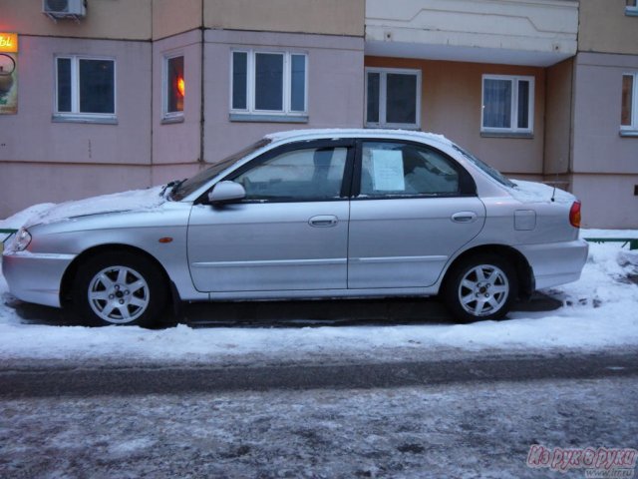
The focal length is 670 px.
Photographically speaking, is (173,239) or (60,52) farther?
(60,52)

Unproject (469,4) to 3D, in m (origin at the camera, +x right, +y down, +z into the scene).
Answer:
(2.66, -4.17, 11.96)

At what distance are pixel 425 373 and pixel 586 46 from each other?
32.7 ft

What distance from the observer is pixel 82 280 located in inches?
223

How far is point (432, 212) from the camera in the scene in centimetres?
599

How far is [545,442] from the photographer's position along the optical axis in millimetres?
3688

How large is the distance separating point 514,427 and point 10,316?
14.9 ft

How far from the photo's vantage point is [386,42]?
38.7ft

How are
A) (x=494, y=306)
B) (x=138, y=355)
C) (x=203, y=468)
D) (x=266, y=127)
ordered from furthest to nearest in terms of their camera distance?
(x=266, y=127) → (x=494, y=306) → (x=138, y=355) → (x=203, y=468)

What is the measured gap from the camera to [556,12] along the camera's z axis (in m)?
12.4

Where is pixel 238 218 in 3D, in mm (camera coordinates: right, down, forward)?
(-688, -184, 5773)

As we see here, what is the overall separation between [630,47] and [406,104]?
4342 mm

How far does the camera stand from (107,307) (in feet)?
18.8

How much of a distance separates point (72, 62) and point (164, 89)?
1.75m

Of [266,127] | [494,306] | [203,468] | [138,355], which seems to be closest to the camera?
[203,468]

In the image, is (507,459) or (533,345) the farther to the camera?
(533,345)

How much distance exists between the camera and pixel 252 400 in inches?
168

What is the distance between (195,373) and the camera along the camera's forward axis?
477cm

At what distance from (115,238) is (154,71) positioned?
7.26m

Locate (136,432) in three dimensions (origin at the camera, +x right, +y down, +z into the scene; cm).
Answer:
(-102, 107, 374)

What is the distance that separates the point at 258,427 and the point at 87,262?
8.56ft

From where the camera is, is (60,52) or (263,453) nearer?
(263,453)

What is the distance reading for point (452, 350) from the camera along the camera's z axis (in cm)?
534
